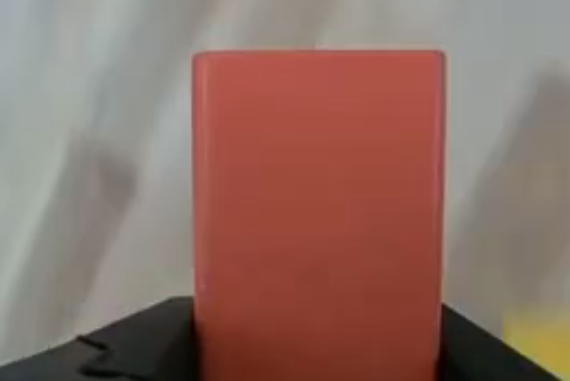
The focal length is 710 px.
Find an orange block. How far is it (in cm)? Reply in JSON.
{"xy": [318, 120], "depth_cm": 8.9}
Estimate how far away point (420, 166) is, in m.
0.088
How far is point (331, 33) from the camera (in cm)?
30.3
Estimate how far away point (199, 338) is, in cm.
9.3
